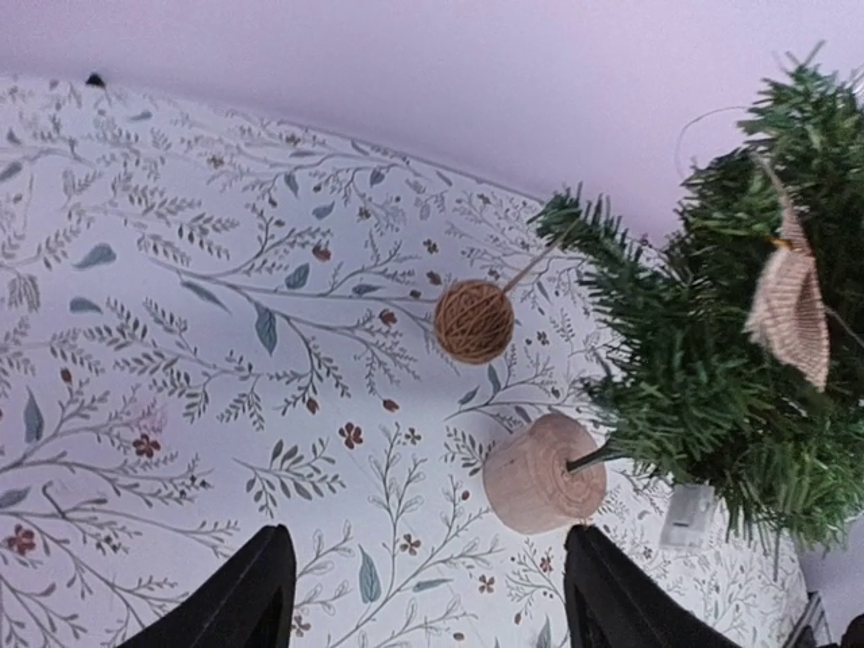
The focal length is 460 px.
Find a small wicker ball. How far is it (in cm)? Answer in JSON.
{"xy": [475, 311], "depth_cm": 27.6}
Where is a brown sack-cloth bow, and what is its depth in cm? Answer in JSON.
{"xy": [787, 323], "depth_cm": 10.2}
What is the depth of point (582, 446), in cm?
31.8
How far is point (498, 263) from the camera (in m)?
0.478
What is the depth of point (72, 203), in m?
0.256
